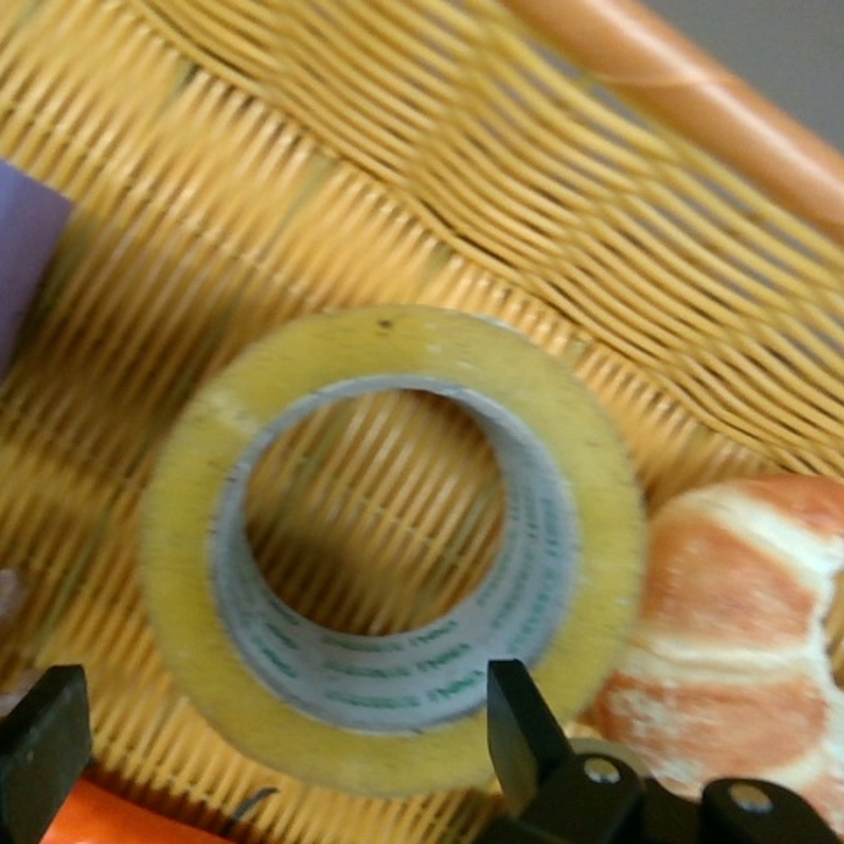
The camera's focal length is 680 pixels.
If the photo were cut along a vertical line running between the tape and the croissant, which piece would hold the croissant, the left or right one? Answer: Right
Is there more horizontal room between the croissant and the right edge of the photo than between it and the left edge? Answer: No
